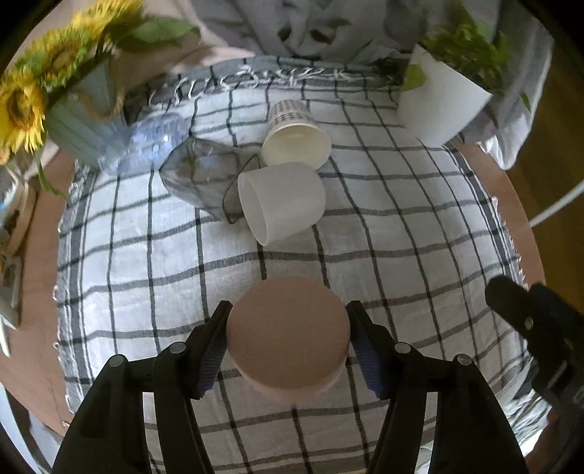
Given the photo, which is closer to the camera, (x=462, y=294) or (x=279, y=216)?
(x=279, y=216)

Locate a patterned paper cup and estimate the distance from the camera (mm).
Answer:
(293, 139), 211 mm

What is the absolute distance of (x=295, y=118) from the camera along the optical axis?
0.670ft

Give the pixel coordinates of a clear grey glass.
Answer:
(199, 175)

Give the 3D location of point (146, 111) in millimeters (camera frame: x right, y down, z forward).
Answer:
(-262, -250, 292)

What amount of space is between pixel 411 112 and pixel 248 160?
289 millimetres

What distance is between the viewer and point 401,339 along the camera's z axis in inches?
7.83

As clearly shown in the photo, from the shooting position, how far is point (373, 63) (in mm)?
318

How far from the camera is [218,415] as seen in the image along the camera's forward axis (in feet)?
0.54

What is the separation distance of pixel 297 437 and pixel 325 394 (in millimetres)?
56

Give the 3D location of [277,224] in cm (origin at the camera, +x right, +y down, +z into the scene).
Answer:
(-1.0, -1.9, 17.9)

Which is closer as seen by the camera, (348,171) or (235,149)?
(235,149)

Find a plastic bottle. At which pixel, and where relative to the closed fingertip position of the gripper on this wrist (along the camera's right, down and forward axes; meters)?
(142, 142), offset (-0.211, -0.185, 0.115)

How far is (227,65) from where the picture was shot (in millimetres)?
297

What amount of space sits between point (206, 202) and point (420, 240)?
0.795 ft

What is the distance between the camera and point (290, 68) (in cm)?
31.3

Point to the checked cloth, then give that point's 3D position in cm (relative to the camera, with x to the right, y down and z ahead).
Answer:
(401, 226), at (13.3, -2.5, 24.4)

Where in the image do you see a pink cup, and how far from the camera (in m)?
(288, 334), 0.091 m

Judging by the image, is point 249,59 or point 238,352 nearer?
point 238,352

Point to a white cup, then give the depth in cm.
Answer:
(283, 206), 17.7 cm

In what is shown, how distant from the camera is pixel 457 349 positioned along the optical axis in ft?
0.63

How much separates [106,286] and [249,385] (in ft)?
0.64

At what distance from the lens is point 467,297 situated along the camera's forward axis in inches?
8.50
